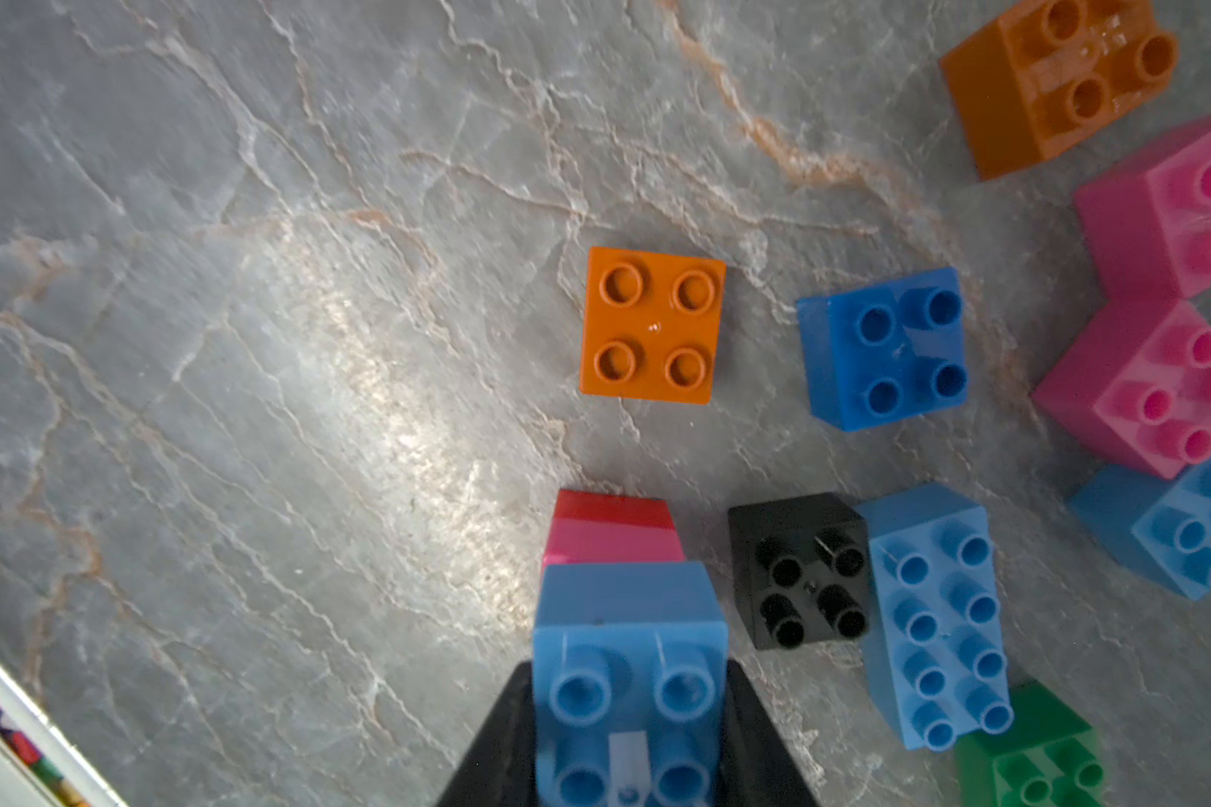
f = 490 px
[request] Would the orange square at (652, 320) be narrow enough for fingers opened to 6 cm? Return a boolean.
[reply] true
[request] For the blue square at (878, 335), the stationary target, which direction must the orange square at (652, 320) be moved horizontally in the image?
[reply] right
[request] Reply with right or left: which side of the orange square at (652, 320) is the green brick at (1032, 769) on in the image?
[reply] right
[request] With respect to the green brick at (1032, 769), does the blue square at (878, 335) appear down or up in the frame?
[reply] up
